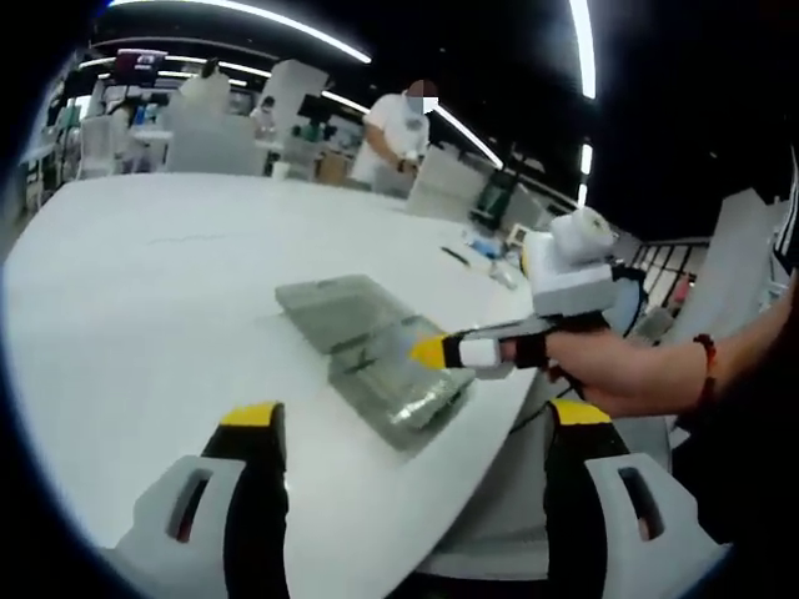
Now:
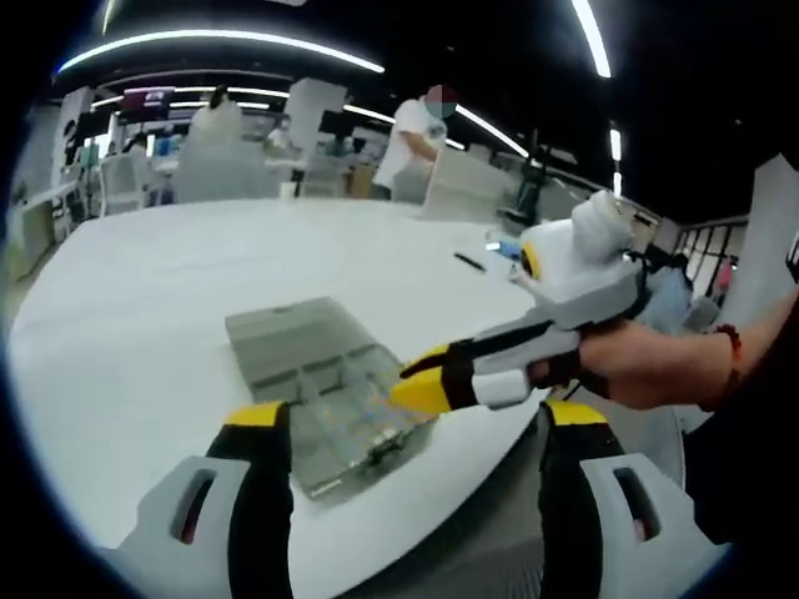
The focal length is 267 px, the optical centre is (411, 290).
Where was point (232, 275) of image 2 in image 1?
[250, 248]
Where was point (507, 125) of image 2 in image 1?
[480, 128]
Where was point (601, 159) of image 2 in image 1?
[569, 170]
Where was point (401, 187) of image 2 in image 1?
[380, 180]
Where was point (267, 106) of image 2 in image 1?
[245, 84]
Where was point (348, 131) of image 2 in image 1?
[325, 118]
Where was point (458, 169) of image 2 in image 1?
[441, 169]
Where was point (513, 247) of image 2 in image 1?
[488, 247]
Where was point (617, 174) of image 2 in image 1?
[583, 186]
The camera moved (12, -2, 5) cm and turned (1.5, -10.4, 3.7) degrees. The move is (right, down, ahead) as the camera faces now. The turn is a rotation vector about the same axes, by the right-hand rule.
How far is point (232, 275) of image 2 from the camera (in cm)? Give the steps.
Match in image 1: (250, 248)
Lens distortion: too large to triangulate
Estimated depth ~ 42.5 cm
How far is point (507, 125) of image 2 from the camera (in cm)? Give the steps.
Match in image 1: (480, 128)
Lens distortion: too large to triangulate
Estimated depth ~ 422.3 cm
